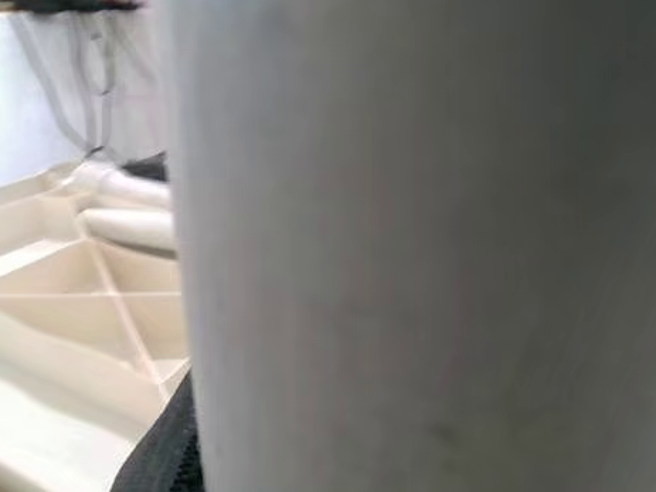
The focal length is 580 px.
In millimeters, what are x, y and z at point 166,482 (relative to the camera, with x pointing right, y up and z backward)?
(-18, -26, -60)

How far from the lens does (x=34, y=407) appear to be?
0.707 feet

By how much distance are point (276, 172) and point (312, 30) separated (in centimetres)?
1.0

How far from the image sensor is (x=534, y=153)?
3.9 centimetres

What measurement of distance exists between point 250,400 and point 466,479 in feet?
0.067

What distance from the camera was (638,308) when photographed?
0.151ft

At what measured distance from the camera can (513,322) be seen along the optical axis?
0.044 m

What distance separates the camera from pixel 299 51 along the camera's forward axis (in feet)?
0.131

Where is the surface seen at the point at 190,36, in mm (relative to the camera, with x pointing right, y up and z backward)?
(-10, 16, -44)

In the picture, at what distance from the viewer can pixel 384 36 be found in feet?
0.127

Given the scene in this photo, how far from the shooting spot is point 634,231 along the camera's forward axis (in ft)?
0.140

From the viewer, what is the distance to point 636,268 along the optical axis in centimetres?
4.4

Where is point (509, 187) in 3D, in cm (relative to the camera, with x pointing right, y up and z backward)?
(1.3, 0.4, -4.0)

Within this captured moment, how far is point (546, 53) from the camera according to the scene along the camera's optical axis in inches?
1.48

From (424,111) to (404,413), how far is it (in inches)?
0.93
